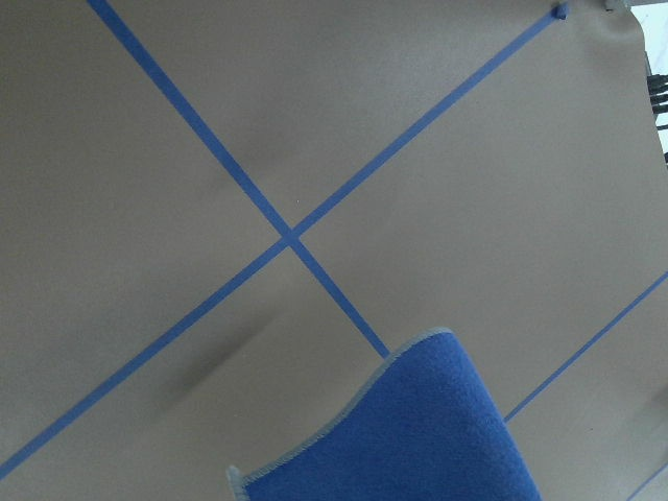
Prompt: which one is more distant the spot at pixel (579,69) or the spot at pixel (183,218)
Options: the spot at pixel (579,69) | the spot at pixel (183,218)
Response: the spot at pixel (579,69)

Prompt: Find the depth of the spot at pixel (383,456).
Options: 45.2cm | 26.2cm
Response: 26.2cm

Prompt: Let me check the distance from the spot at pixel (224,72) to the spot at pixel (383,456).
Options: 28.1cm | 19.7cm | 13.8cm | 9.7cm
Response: 28.1cm

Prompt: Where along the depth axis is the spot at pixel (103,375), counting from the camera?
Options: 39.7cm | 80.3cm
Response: 39.7cm

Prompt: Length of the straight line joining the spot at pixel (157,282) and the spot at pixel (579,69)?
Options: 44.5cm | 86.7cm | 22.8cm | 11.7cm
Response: 44.5cm

